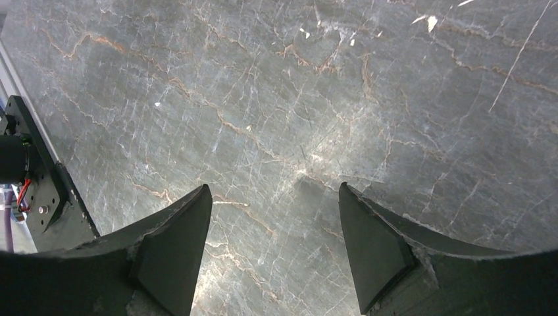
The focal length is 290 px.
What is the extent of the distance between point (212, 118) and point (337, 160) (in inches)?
4.22

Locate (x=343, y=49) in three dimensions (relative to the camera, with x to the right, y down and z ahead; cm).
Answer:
(4.0, -6.8, 17.4)

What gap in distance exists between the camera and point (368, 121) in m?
0.167

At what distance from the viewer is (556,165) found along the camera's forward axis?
12.7 centimetres

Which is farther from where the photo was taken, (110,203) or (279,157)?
(110,203)

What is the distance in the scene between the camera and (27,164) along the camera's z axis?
352 millimetres

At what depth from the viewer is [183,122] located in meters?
0.243

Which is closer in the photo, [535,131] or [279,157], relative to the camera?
[535,131]

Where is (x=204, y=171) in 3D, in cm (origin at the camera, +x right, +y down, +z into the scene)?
(-5.9, 1.0, 23.0)

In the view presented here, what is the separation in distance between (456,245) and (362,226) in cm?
3.8

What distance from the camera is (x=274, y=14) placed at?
199 millimetres

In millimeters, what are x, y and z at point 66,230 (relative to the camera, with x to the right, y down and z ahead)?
(-251, 85, 335)

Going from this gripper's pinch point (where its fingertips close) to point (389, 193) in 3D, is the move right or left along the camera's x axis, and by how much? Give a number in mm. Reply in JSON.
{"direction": "right", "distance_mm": 65}

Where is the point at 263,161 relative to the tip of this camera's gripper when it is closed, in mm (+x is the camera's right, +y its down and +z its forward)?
(-8, -15, 53)

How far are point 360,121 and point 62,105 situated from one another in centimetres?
36.4

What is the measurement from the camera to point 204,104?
23.1cm

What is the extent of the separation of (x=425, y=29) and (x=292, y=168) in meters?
0.111

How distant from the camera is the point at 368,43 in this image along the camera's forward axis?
167 millimetres

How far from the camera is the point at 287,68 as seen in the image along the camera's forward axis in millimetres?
193

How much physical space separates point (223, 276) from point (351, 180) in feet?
0.416

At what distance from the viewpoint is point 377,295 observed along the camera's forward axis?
0.093m

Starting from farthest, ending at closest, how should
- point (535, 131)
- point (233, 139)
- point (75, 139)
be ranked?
point (75, 139) → point (233, 139) → point (535, 131)

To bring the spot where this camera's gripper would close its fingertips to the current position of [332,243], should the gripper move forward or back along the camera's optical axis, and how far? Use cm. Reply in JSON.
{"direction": "forward", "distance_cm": 2.8}

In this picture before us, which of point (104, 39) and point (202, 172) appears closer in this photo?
point (202, 172)

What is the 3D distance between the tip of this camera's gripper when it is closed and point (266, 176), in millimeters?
52

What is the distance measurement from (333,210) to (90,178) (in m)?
0.280

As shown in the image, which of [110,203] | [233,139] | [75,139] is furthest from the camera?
[75,139]
